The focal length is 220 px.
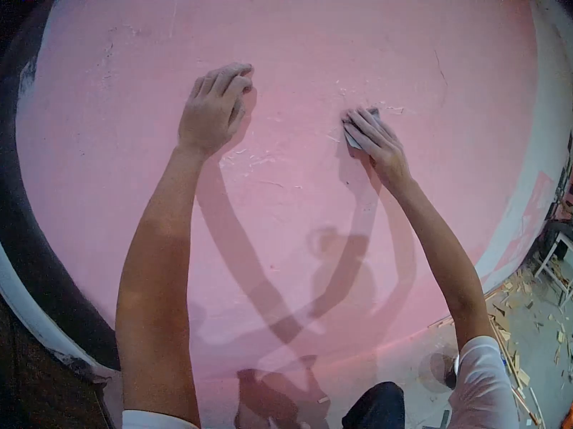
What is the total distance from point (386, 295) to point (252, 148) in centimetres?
77.0

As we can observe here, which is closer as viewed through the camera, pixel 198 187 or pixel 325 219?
pixel 198 187

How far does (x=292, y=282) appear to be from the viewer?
1.931ft

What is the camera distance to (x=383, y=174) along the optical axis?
0.368m

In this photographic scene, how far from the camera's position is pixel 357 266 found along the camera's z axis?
2.013 feet

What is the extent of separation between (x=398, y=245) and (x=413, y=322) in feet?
2.929

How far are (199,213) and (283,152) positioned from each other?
205 millimetres

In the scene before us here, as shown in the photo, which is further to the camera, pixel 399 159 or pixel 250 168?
pixel 250 168

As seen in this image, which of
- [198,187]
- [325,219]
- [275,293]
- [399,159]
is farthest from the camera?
[275,293]

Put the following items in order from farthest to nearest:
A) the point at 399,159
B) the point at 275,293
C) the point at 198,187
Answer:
the point at 275,293 → the point at 198,187 → the point at 399,159

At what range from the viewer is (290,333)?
768 mm

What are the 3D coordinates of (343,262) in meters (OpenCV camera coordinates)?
(0.156, 0.132, 0.585)

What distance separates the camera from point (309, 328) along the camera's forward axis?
76.5 centimetres

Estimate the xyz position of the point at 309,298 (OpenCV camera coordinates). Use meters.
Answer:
(0.068, 0.259, 0.642)

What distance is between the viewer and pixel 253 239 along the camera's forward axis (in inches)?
19.05

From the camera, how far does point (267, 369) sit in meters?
0.981

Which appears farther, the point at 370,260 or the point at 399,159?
the point at 370,260

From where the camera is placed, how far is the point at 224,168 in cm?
38.5

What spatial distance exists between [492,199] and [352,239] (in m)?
2.570

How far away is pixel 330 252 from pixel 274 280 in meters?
0.167

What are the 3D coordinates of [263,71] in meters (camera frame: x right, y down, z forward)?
(-0.047, -0.257, 0.334)

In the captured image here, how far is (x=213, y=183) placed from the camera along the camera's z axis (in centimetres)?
39.5

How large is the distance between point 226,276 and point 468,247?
3.037 meters
